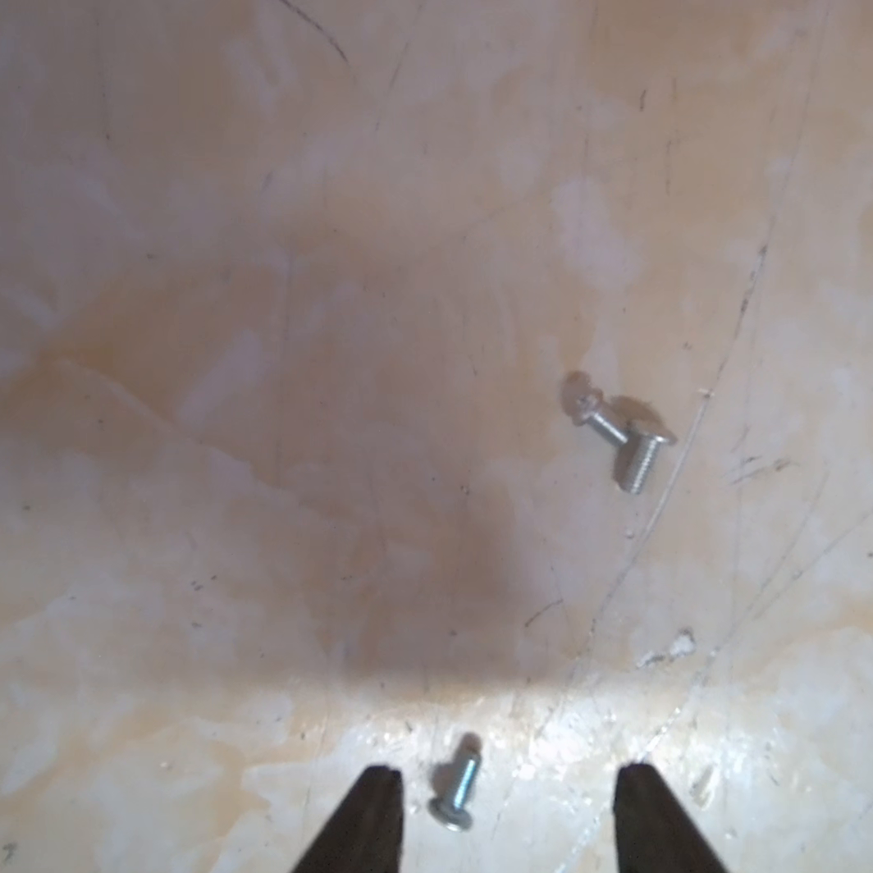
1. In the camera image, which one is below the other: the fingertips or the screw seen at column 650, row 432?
The fingertips appear below the screw seen at column 650, row 432 in the camera image.
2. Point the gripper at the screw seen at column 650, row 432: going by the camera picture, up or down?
Shift up, then it points at the screw seen at column 650, row 432.
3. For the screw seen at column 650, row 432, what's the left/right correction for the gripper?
Around 3 cm to the right.
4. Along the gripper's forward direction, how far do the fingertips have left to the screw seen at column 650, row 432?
Still 6 cm.
